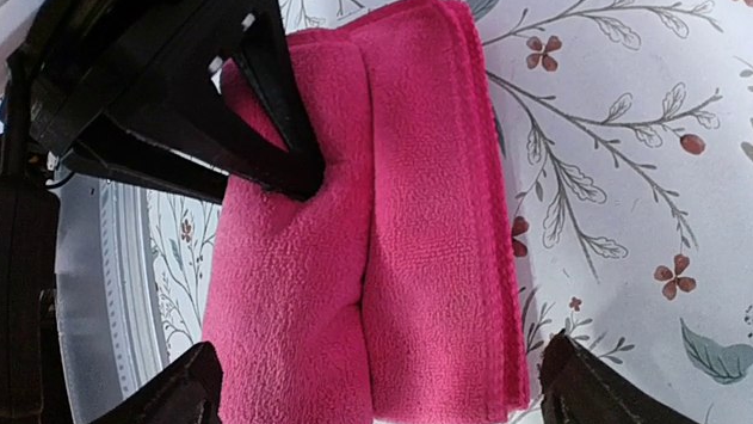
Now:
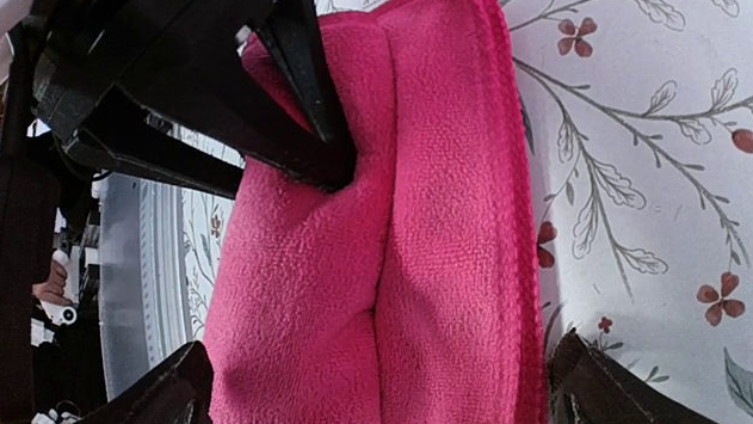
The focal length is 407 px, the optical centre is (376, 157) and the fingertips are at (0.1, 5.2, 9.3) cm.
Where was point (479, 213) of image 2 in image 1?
[459, 211]
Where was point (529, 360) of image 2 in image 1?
[510, 339]
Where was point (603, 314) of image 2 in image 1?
[572, 295]
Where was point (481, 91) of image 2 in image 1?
[458, 102]
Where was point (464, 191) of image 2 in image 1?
[445, 192]
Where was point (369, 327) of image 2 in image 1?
[356, 319]
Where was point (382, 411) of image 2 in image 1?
[375, 396]
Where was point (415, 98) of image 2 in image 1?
[398, 108]
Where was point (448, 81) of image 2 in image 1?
[427, 93]
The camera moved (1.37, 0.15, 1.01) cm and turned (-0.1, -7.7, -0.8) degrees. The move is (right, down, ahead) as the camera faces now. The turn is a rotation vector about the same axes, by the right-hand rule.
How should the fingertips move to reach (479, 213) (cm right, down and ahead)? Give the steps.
Same point in image 1: (459, 211)
Lens distortion: small
With the camera's turn undone = (459, 211) rotated by (0.1, 7.7, 0.8) degrees = (517, 214)
Disparity in x = 517 - 479 = 38 px
Pixels from centre = 517 - 376 = 141 px
Depth = (focal length * move right - pixels from centre * move ahead) / disparity = (407 * 1.37 - 141 * 1.01) / 38 = (557.59 - 142.41) / 38 = 415.18 / 38 = 10.9 cm
Right of the camera = (x - centre x) * depth / focal length = (479 - 376) * 10.9 / 407 = 2.8 cm
Down from the camera = (y - centre y) * depth / focal length = (213 - 157) * 10.9 / 407 = 1.5 cm
Offset = (right, down, depth) - fingertips = (2.8, 1.5, 10.9) - (0.1, 5.2, 9.3) = (2.7, -3.7, 1.6) cm
Between the fingers? no
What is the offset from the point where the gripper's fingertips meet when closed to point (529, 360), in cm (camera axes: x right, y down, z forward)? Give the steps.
Same point in image 1: (510, 339)
Lens distortion: too large to triangulate
Estimated depth ~ 9.4 cm
Right of the camera ~ 4.1 cm
Down from the camera ~ 5.4 cm
Offset = (right, down, depth) - fingertips = (4.1, 5.4, 9.4) - (0.1, 5.2, 9.3) = (4.0, 0.2, 0.1) cm
Between the fingers? maybe
